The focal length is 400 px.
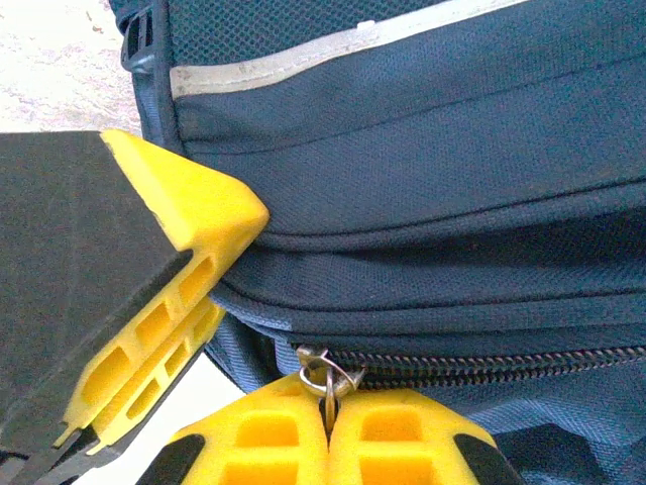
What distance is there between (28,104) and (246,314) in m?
0.30

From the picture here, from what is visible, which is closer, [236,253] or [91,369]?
[91,369]

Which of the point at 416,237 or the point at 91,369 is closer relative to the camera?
the point at 91,369

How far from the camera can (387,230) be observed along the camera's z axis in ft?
0.29

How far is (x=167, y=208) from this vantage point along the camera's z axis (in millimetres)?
74

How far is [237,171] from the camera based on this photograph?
0.358 feet

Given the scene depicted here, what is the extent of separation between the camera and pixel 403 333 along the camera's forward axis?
0.08 meters

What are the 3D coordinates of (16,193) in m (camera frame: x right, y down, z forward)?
(-0.054, -0.009, 0.068)

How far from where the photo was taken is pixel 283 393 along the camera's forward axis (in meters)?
0.08

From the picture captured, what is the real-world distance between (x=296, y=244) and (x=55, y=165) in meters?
0.05

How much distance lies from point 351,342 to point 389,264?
1.9 cm

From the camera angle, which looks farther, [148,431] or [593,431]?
[148,431]

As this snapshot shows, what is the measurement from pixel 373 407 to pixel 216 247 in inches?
1.72

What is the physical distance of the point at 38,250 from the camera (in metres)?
0.06

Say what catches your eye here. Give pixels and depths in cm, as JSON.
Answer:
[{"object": "zipper", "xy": [485, 367], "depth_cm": 8.0}]

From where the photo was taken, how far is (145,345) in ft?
0.25

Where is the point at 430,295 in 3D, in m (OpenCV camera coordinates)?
(0.022, 0.011, 0.082)

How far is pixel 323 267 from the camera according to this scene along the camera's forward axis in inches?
3.59
